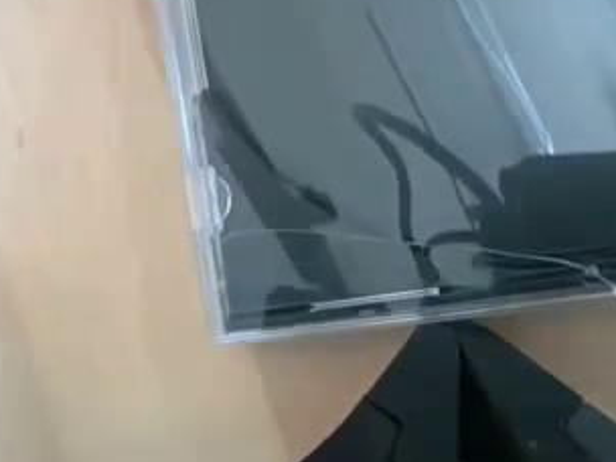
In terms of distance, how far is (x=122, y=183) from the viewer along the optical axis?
0.113m

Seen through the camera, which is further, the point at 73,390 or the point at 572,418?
the point at 73,390

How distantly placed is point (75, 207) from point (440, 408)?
7.4 cm

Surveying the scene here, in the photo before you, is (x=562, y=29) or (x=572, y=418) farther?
(x=562, y=29)

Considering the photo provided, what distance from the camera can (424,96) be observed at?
98 mm

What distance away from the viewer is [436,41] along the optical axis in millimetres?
98

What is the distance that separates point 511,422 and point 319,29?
0.066 m

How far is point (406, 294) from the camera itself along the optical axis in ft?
0.325

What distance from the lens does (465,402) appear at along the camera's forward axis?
86 mm

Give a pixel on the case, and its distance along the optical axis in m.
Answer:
(556, 112), 0.092 m

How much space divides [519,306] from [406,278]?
18mm

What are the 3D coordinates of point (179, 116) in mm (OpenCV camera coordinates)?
(-20, -18, 109)

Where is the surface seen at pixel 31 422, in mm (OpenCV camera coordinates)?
(-49, 34, 122)

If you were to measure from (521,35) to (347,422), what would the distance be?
0.203 ft

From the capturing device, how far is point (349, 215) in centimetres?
10.1

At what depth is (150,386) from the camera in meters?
0.111

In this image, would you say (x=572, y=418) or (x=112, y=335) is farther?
(x=112, y=335)

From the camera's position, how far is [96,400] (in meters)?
0.115
